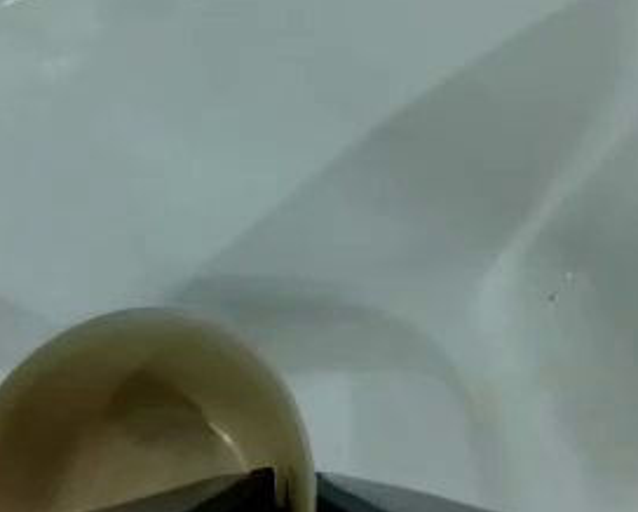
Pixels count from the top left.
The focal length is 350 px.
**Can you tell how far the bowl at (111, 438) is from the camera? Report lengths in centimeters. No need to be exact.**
11

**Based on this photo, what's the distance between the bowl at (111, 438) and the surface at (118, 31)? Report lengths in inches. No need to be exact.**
6

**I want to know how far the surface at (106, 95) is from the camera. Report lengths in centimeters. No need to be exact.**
9

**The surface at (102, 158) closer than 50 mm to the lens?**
nope

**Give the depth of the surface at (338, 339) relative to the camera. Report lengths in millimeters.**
115

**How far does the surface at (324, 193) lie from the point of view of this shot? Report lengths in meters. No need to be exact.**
0.10

